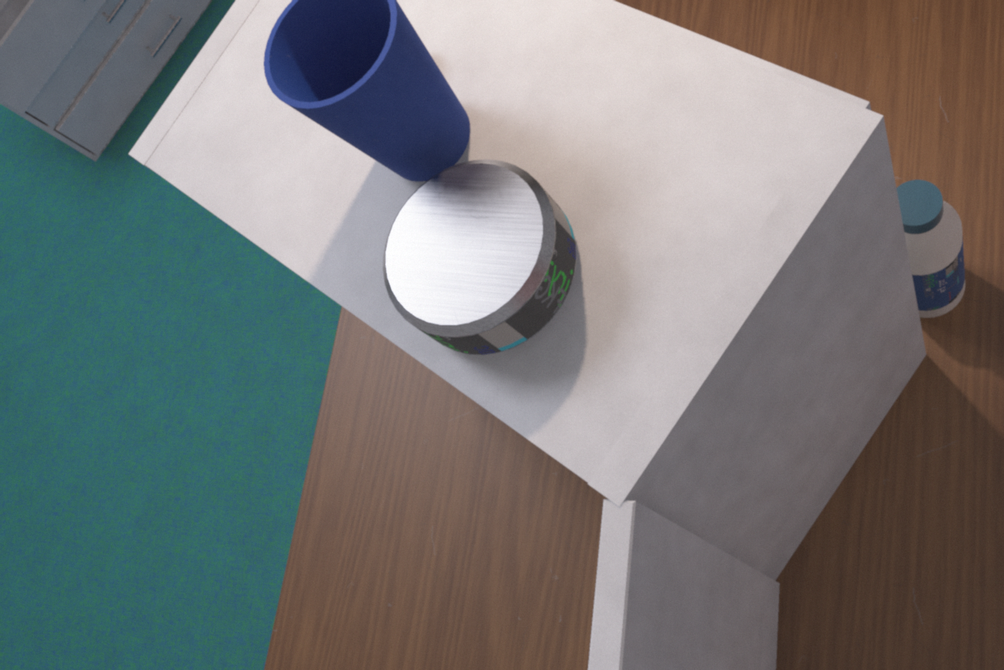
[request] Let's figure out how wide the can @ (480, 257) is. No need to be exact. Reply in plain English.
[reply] The breadth of the can @ (480, 257) is about 8 cm.
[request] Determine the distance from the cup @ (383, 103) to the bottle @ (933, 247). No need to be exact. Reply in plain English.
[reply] The cup @ (383, 103) and the bottle @ (933, 247) sit about 37 cm from each other.
